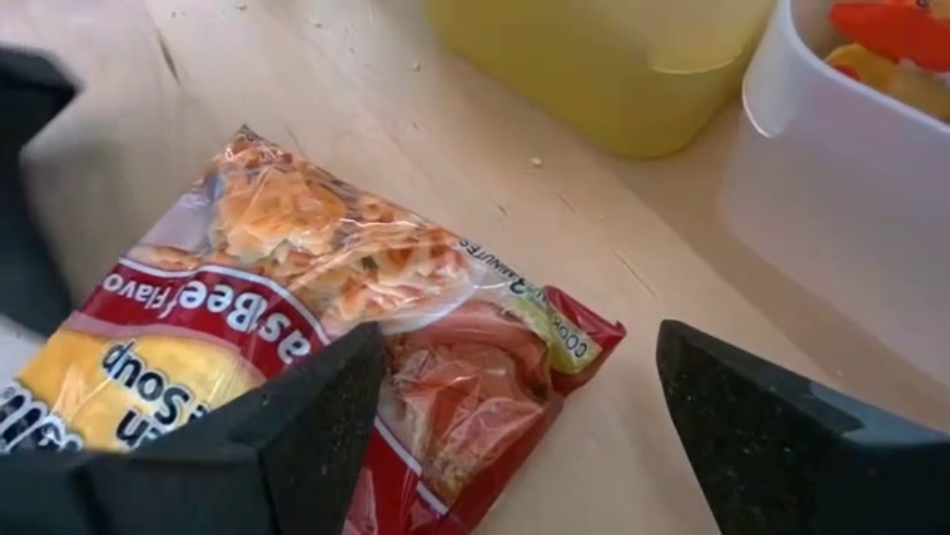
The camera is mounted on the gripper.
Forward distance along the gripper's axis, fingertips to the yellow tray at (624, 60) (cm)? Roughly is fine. 4 cm
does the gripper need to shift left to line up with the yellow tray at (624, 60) nope
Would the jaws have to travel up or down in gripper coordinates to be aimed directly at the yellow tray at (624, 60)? up
